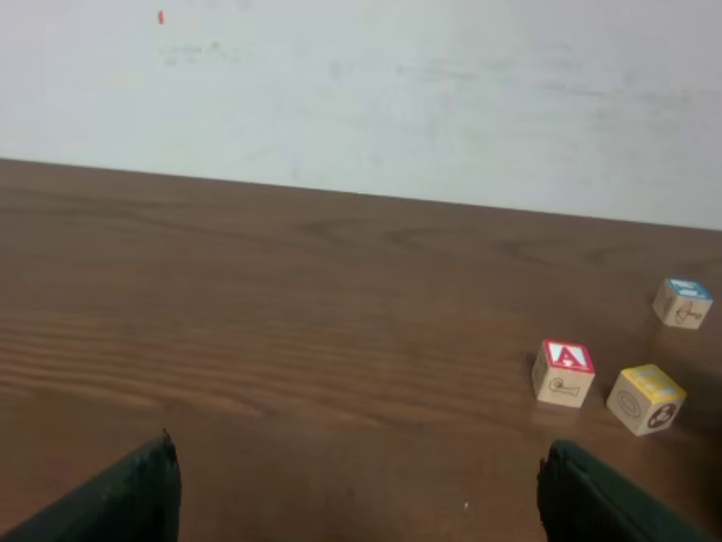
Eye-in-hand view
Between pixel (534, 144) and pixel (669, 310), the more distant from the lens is pixel (534, 144).
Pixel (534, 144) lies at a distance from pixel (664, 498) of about 0.389 metres.
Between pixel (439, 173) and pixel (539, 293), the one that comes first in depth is pixel (539, 293).
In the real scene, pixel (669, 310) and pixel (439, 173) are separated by 0.272 metres, point to point.
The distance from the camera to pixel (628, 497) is 0.070 metres.
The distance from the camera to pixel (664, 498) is 0.294 metres.
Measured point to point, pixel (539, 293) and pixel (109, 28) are 0.491 metres apart.
